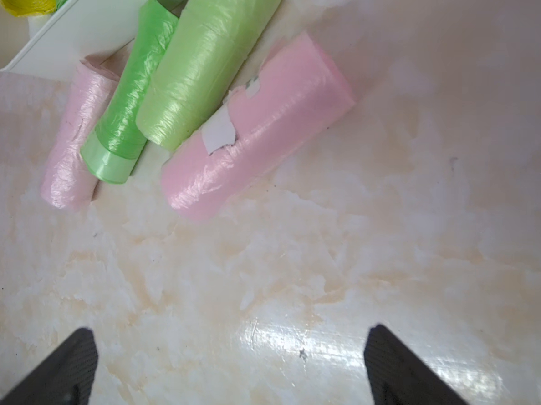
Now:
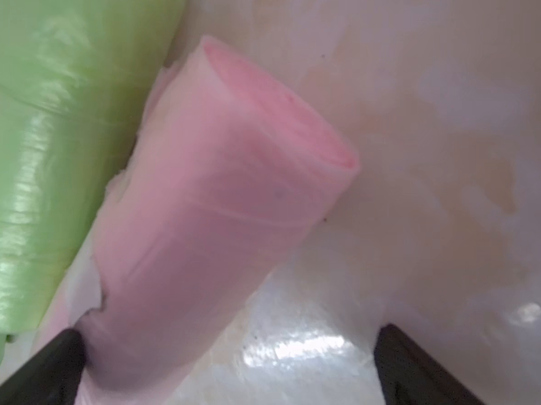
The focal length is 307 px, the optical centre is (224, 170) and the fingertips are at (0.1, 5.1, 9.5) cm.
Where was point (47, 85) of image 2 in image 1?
[215, 18]
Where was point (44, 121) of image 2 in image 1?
[211, 36]
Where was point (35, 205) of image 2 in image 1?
[197, 77]
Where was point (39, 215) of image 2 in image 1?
[197, 83]
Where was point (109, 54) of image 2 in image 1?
[243, 9]
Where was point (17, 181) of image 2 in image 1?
[193, 62]
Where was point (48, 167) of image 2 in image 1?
[208, 59]
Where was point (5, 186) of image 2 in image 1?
[187, 63]
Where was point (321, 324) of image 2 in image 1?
[311, 181]
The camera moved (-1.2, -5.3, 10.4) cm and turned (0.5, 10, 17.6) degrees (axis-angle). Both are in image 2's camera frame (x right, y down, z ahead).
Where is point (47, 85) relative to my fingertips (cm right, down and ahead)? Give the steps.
In image 1: (215, 18)
Lens distortion: small, but non-square pixels can throw off triangulation
Estimated depth ≈ 8.2 cm
Right of the camera ≈ -4.7 cm
Down from the camera ≈ -2.1 cm
From the fingertips = (right, down, depth) - fingertips = (-4.7, -2.1, 8.2) - (0.1, 5.1, 9.5) = (-4.8, -7.2, -1.3) cm
Between the fingers? no
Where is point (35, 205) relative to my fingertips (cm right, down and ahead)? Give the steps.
In image 1: (197, 77)
Lens distortion: small, but non-square pixels can throw off triangulation
Estimated depth ≈ 9.3 cm
Right of the camera = (x - centre x) × depth / focal length = (35 - 224) × 9.3 / 307 = -5.7 cm
Down from the camera = (y - centre y) × depth / focal length = (205 - 170) × 9.3 / 307 = 1.1 cm
From the fingertips = (right, down, depth) - fingertips = (-5.7, 1.1, 9.3) - (0.1, 5.1, 9.5) = (-5.8, -4.0, -0.2) cm
Between the fingers? no
